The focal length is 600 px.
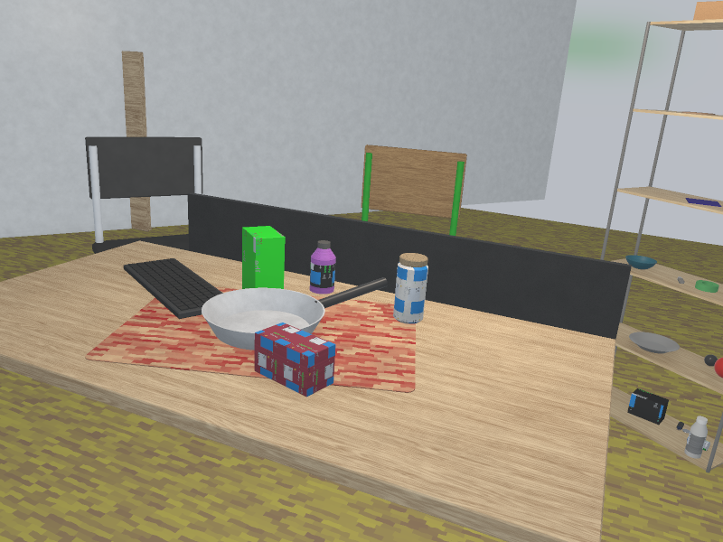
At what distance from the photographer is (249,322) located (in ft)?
3.98

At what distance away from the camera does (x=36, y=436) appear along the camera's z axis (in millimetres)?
1846

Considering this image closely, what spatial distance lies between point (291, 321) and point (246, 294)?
0.401 feet

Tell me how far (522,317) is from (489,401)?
634 millimetres

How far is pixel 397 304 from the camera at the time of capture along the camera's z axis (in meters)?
1.27

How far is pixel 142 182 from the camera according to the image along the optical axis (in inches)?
89.95

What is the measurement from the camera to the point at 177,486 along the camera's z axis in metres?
1.67

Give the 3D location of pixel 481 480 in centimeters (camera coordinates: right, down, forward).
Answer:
(15.8, 27.5, 78.8)

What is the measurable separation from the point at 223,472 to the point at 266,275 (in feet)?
2.43

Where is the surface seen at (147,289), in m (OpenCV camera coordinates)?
(-0.481, 0.042, 1.348)

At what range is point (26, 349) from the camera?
1.05 meters

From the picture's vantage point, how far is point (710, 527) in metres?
1.65

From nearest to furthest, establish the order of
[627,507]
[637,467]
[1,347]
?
[1,347] → [627,507] → [637,467]

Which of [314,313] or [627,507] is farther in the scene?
[627,507]

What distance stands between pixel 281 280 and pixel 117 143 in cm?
122.3

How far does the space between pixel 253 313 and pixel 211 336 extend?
0.13 metres

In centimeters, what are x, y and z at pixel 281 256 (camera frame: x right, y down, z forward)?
(-17.6, -3.3, 131.8)

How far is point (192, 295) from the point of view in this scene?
1.30 meters

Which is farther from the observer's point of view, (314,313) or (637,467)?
(637,467)

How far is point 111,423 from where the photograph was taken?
1941 mm

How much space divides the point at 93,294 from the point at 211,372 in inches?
18.29

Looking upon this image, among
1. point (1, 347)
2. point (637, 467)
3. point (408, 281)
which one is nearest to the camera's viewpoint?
point (1, 347)
